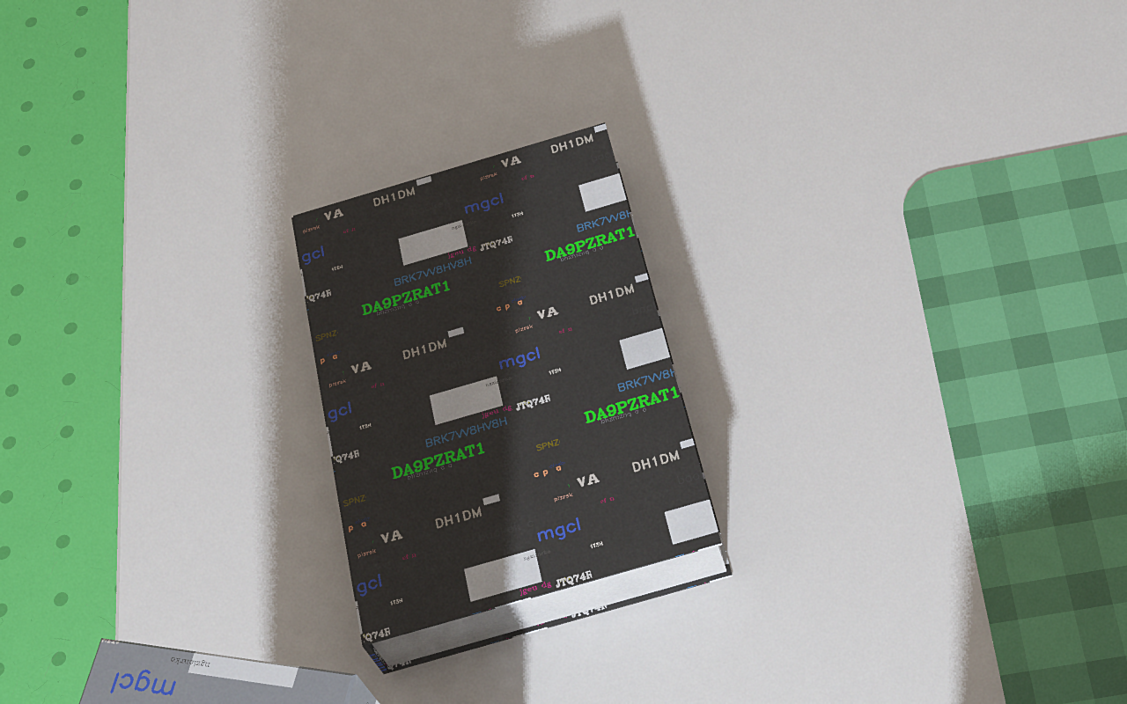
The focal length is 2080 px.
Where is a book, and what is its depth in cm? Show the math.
Location: (501, 403)
Edges: (329, 444), (669, 349)
Span in pixels = sqrt((669 - 329)^2 + (444 - 349)^2) = 353 px
Real span ≈ 12.8 cm
Depth = focal length * real span / span in pixels = 2080 * 12.8 / 353 = 75.4 cm
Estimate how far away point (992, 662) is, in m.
0.69
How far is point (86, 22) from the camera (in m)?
1.97
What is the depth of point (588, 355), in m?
0.75
